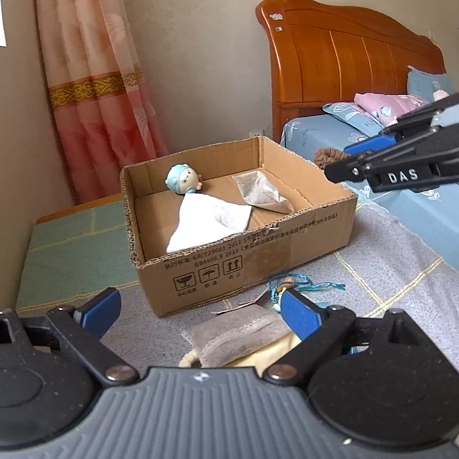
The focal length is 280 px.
Hey, can you tell me if the small blue-capped plush toy is wider than 94 mm?
no

With respect to the small blue-capped plush toy located at (182, 180), what is the relative position of the white cloth located at (207, 219) along the camera's left/right, up/down and forward/back axes? Give it in millimetres.
right by 35, down by 61 and back by 87

